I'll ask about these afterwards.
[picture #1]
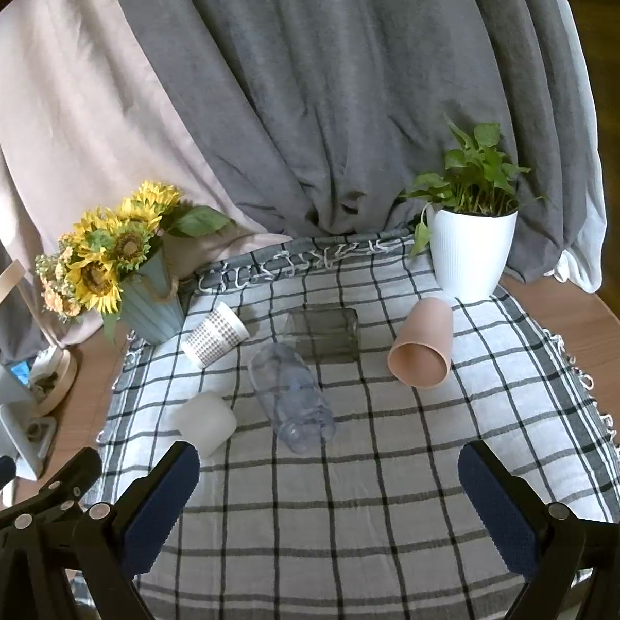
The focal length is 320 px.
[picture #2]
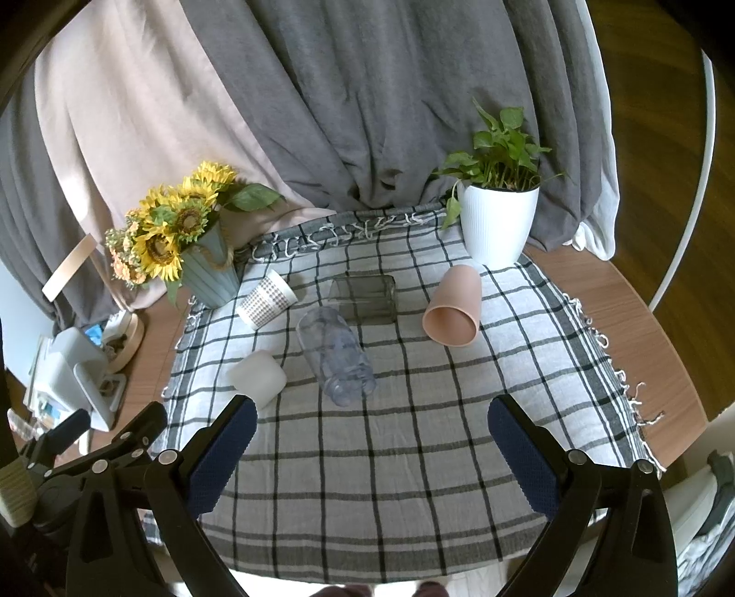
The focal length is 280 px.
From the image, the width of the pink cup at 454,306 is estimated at 6.8 cm.
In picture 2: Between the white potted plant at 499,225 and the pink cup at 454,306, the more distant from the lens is the white potted plant.
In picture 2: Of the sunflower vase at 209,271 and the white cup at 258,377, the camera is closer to the white cup.
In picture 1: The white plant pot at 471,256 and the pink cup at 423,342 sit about 17.5 cm from each other.
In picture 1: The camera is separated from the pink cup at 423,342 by 33.6 cm.
